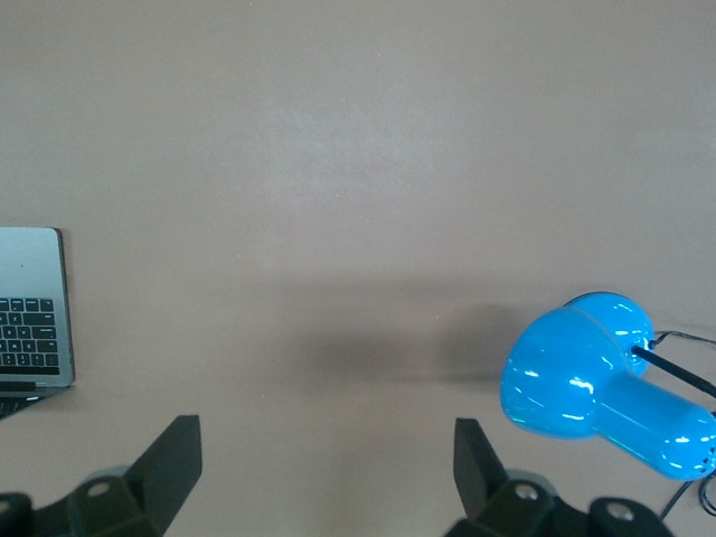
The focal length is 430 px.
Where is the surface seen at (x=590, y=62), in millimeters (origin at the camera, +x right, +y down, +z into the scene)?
(278, -252, 519)

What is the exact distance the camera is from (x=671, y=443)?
0.278 meters

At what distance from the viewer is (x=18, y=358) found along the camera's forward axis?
56.4 cm

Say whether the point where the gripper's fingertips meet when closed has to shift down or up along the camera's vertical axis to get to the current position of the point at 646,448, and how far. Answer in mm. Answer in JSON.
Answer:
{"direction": "down", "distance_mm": 60}

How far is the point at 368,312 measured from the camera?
566mm

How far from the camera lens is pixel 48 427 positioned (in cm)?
59.0

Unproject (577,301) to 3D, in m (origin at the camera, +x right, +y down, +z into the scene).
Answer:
(0.282, 0.041, 0.560)

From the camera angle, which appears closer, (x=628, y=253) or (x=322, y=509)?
(x=628, y=253)

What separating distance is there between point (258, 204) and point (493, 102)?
0.316m

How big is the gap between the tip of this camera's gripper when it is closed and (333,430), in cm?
45.6

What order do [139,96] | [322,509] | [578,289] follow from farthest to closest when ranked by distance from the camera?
[322,509]
[578,289]
[139,96]

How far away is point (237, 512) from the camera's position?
0.608 metres

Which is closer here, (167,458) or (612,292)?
(167,458)

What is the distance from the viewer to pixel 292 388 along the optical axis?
581 mm

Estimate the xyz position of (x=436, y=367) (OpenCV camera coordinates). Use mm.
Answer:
(101, 130, 577)

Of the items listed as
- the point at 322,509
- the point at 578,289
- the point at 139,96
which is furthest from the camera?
the point at 322,509

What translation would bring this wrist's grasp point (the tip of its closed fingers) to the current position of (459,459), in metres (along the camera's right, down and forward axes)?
(0.043, 0.001, -0.024)

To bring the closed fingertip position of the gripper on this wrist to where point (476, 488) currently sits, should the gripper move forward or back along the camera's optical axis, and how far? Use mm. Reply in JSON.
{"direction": "back", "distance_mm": 42}

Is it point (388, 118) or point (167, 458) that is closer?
point (167, 458)

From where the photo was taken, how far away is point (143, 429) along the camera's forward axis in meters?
0.589

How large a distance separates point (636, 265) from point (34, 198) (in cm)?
77.6

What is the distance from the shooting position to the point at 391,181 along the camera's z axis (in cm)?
54.1

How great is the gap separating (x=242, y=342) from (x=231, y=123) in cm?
27.9

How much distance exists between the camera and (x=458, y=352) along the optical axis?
574mm

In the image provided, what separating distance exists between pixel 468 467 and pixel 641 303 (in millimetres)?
551

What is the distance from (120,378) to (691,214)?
30.66 inches

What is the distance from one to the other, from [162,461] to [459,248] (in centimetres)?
47.6
